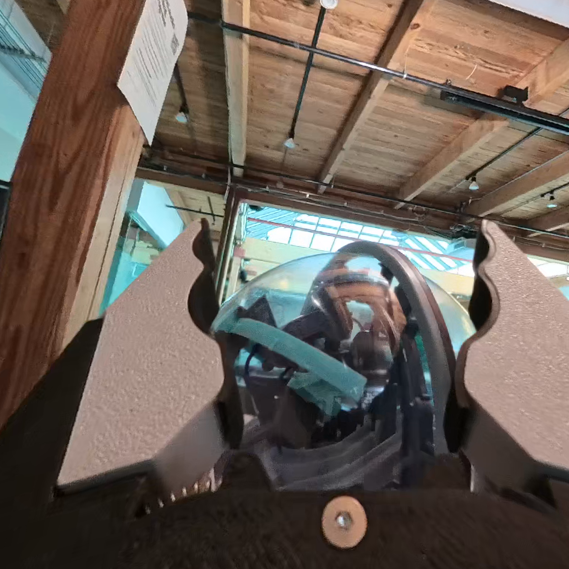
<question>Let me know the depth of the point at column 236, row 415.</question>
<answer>0.08 m</answer>
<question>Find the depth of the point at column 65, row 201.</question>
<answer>0.89 m</answer>
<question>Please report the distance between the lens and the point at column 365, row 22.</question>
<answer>2.85 m</answer>
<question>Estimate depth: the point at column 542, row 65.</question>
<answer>2.79 m</answer>
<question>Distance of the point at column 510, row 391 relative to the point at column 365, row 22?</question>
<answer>3.55 m</answer>
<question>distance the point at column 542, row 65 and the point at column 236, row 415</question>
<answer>3.94 m</answer>
